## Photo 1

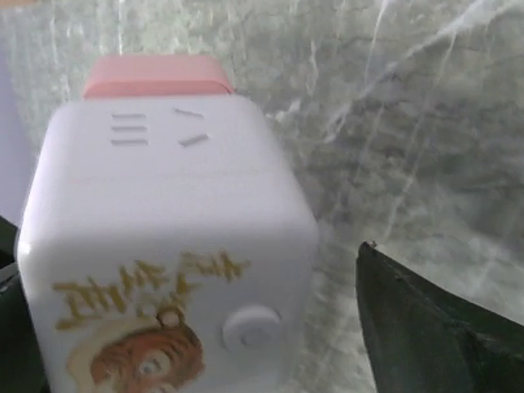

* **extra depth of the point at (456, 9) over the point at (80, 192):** 5 centimeters
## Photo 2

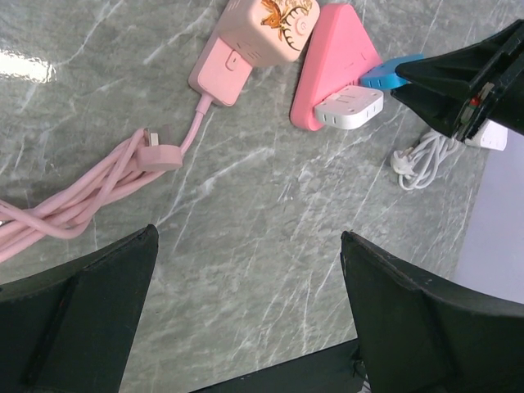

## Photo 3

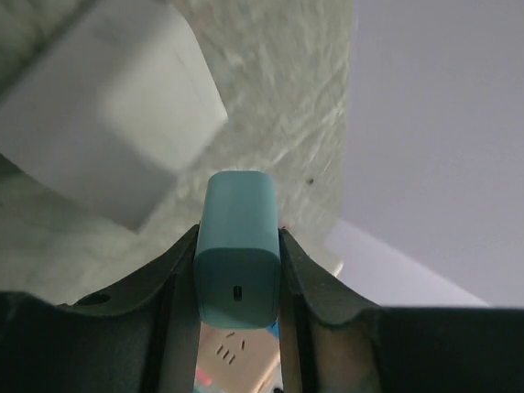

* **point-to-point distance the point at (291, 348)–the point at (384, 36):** 27 centimeters
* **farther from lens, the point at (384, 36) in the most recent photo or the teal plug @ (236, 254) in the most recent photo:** the point at (384, 36) in the most recent photo
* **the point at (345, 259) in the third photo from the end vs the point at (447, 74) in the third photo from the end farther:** the point at (345, 259) in the third photo from the end
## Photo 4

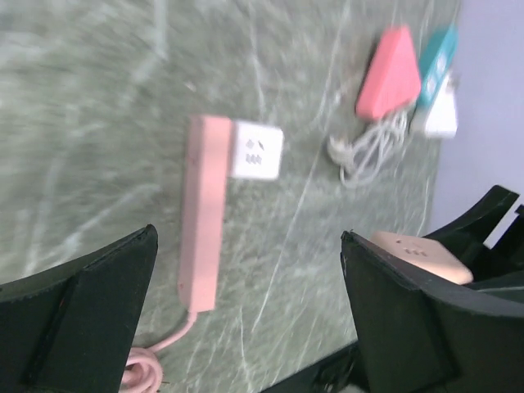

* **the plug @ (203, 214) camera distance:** 31 centimeters
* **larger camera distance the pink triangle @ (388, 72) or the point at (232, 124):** the pink triangle @ (388, 72)
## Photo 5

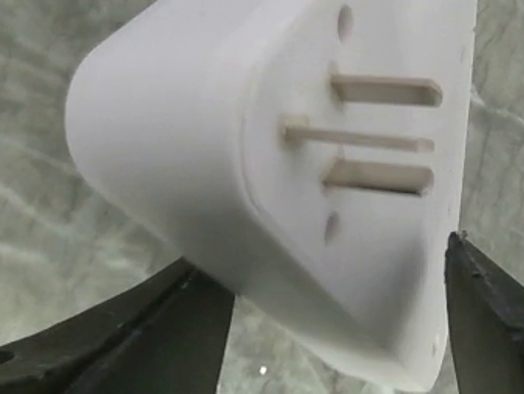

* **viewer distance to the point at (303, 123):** 10 centimeters
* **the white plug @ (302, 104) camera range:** 10 centimeters
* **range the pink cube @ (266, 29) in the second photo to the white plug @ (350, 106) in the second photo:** 13 centimeters
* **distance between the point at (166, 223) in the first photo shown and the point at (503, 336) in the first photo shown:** 6 centimeters
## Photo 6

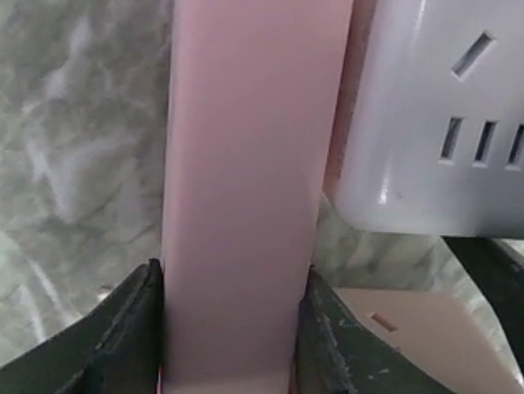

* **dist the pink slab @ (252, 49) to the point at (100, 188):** 6 centimeters
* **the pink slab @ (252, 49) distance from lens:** 10 centimeters
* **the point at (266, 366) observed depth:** 14 centimeters
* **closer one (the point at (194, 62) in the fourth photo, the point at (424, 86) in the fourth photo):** the point at (194, 62) in the fourth photo
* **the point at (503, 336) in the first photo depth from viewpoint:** 9 centimeters
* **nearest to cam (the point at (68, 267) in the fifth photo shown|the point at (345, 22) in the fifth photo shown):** the point at (345, 22) in the fifth photo shown
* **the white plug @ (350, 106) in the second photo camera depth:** 33 centimeters
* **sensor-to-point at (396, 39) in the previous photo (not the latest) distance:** 13 centimeters
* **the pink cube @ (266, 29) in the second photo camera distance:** 24 centimeters
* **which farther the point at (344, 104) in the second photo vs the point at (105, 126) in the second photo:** the point at (344, 104) in the second photo
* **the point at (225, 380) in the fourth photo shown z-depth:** 42 centimeters
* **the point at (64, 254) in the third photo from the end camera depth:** 28 centimeters
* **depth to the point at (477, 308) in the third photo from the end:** 6 centimeters
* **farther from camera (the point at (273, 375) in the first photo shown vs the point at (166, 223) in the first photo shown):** the point at (273, 375) in the first photo shown
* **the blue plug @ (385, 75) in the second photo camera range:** 36 centimeters
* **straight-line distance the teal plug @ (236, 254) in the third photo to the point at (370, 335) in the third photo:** 7 centimeters
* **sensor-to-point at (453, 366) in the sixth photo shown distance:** 15 centimeters
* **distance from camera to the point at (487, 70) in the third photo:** 26 centimeters
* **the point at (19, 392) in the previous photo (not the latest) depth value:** 6 centimeters
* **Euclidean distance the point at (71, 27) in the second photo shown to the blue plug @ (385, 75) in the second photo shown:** 31 centimeters
